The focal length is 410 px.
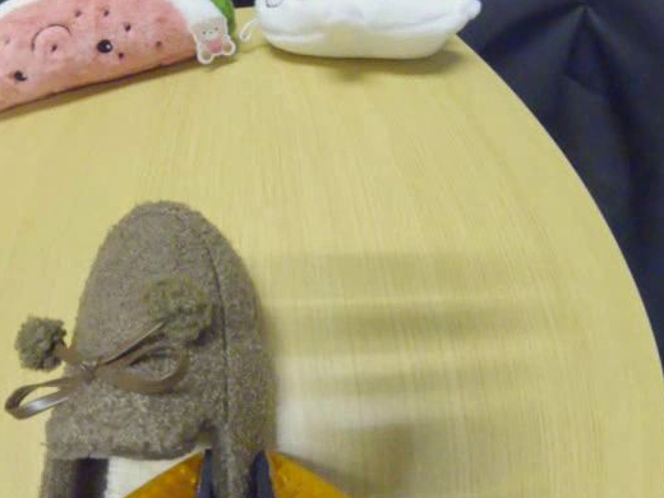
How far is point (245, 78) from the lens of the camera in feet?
1.087

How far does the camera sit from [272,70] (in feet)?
1.118

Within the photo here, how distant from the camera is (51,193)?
0.239 meters

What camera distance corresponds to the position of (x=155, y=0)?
271 millimetres

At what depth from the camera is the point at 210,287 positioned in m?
0.155

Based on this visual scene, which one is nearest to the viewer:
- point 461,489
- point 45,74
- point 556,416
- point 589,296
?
point 461,489

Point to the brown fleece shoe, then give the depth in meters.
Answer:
(165, 321), 0.138 meters

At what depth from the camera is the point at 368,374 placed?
6.61 inches

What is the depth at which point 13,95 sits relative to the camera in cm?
28.7

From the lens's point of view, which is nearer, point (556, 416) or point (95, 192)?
point (556, 416)

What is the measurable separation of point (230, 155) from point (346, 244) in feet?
0.369

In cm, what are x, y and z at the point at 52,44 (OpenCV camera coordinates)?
(-23.4, -22.1, 26.0)

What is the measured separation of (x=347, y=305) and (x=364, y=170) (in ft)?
0.363

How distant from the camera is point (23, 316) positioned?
175 millimetres

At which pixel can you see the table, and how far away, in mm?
(445,231), 226 mm

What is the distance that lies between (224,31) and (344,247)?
27.4cm

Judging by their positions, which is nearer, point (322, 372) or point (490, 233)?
point (322, 372)

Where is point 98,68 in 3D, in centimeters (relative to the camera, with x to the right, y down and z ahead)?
(-20.2, -19.8, 30.0)

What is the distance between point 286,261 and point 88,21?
0.305 meters
